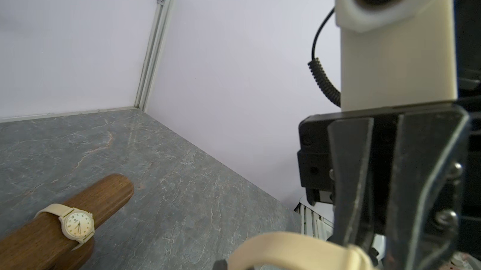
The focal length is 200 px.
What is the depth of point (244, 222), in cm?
51.4
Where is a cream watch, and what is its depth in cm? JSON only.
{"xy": [78, 225], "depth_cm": 23.5}
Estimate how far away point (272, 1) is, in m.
0.602
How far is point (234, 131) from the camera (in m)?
0.717
